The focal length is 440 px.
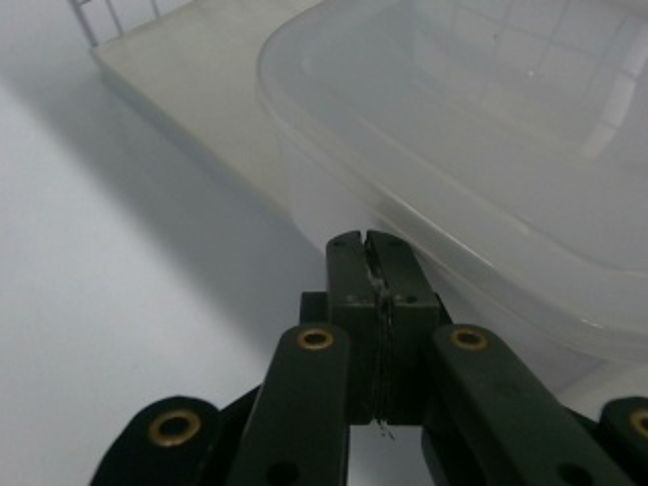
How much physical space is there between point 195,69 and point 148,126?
0.037m

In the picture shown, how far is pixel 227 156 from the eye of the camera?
188 millimetres

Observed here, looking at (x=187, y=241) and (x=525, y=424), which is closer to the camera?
(x=525, y=424)

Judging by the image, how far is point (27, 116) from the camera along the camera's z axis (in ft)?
0.748

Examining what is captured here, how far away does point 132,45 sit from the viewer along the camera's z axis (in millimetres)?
236

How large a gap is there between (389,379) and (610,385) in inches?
3.60

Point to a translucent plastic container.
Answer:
[549, 171]

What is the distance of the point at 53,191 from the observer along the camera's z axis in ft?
0.655

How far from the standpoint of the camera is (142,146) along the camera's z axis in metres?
0.214

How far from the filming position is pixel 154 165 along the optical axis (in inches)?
8.14

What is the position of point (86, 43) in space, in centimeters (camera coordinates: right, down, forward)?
(-14.3, -12.0, 26.3)

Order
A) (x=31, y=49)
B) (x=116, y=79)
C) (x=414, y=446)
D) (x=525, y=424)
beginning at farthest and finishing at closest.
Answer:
(x=31, y=49), (x=116, y=79), (x=414, y=446), (x=525, y=424)

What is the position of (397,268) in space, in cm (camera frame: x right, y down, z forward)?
(1.5, 0.5, 8.9)

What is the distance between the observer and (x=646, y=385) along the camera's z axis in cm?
12.7

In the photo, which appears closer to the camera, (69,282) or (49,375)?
(49,375)

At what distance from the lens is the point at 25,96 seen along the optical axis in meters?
0.237

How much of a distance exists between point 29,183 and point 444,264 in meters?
0.196

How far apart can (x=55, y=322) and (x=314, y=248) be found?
101 millimetres
